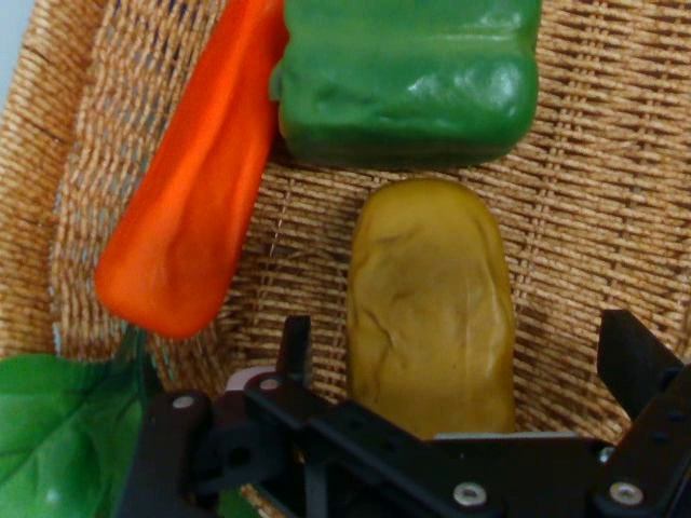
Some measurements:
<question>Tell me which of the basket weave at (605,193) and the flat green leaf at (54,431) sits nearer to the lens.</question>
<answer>The flat green leaf</answer>
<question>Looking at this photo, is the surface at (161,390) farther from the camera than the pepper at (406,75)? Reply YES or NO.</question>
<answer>YES</answer>
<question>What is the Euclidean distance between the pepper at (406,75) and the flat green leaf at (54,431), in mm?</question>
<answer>143 mm</answer>
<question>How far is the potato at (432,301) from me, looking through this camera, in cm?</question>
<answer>18.4 cm</answer>
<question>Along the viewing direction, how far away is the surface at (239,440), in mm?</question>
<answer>132 mm</answer>
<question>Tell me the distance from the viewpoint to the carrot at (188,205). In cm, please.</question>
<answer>21.0 cm</answer>
